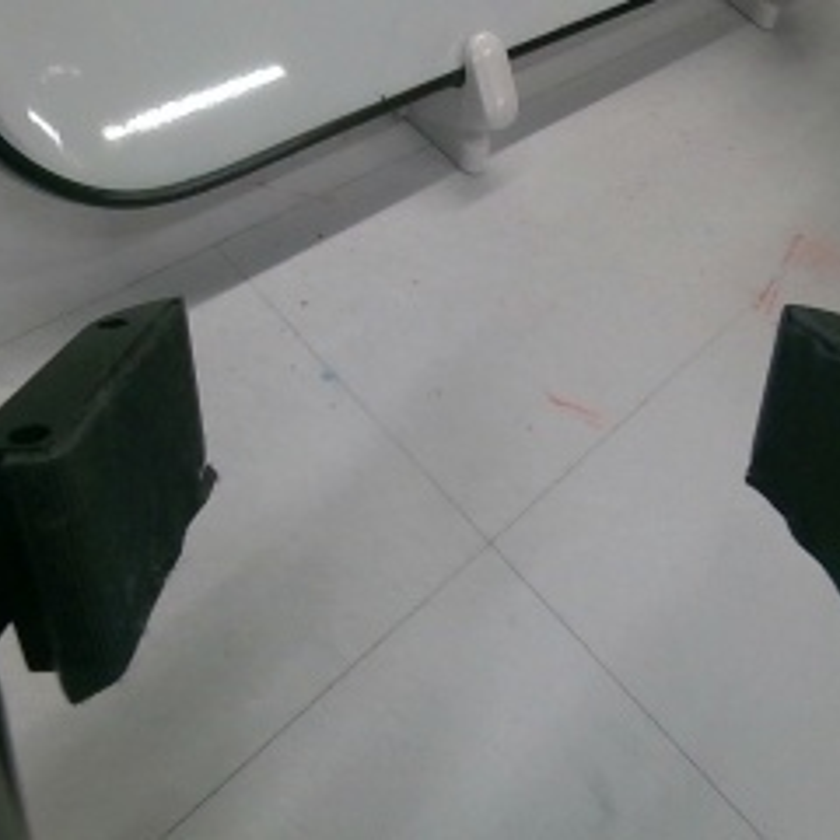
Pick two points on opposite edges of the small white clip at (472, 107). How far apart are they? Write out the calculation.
Real size: about 2.8 cm
Opposite edges: (441, 146), (508, 65)
Size in the image = sqrt((508 - 441)^2 + (146 - 65)^2) = 105 px
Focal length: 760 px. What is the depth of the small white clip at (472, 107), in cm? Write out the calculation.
Distance from the camera = focal length * real size / size in the image = 760 * 2.8 / 105 = 20.3 cm
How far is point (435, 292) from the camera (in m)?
0.186
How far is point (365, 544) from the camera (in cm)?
14.8
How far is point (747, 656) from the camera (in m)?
0.158
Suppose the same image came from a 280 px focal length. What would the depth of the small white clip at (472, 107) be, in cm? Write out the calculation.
Distance from the camera = focal length * real size / size in the image = 280 * 2.8 / 105 = 7.5 cm
